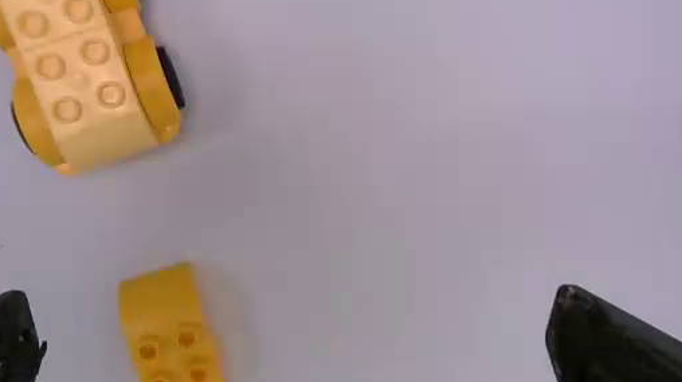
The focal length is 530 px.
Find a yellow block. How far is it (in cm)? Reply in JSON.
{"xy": [169, 335], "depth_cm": 20.8}
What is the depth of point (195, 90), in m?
0.22
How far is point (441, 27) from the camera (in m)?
0.24
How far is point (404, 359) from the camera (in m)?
0.25
